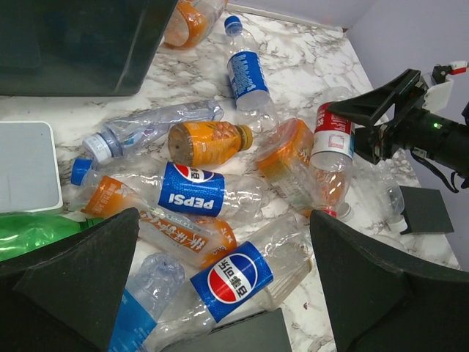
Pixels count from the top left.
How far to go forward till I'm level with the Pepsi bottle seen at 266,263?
~4.5 centimetres

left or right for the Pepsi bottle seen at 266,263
Right

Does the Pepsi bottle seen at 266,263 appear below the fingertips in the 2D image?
Yes

